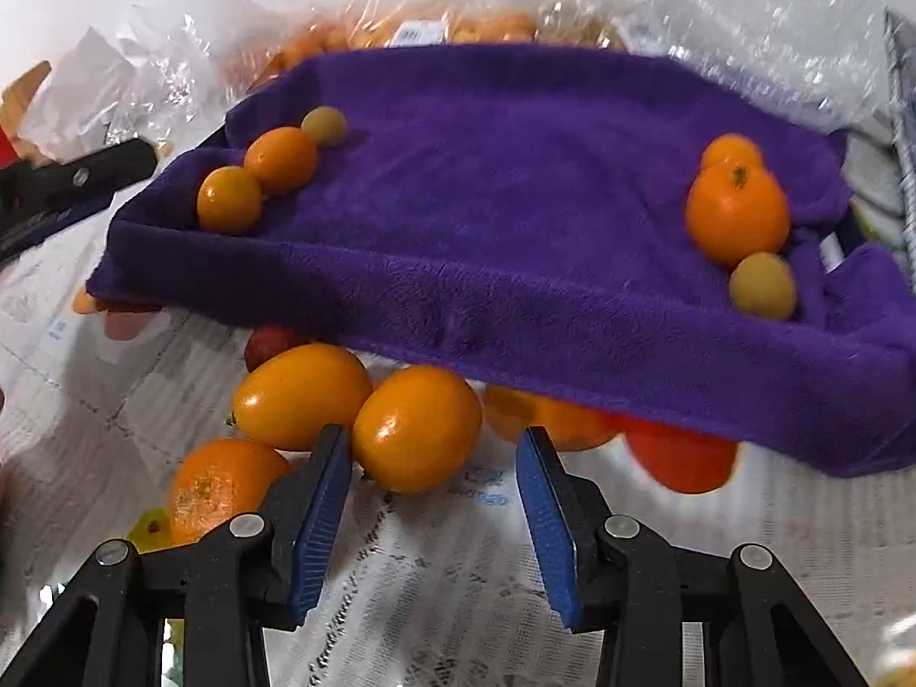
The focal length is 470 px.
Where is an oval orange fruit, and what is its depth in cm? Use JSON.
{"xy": [418, 429], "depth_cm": 11.2}
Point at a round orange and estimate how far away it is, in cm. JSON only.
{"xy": [226, 486], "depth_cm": 10.2}
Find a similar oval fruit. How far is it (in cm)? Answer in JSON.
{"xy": [301, 385], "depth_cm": 12.2}
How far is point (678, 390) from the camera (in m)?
0.115
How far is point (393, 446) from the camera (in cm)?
11.2
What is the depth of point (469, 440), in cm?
11.6
